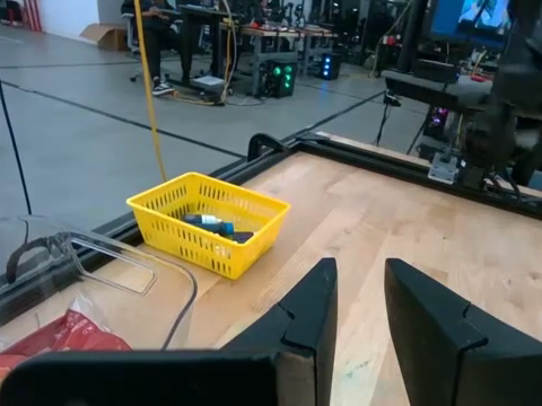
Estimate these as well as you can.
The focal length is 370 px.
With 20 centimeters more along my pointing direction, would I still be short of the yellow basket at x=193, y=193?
yes
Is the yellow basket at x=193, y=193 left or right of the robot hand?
left
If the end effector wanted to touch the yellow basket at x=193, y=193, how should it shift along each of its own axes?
18.7 centimeters left, then 9.3 centimeters down, then 36.5 centimeters forward
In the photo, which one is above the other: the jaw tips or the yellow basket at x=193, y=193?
the yellow basket at x=193, y=193
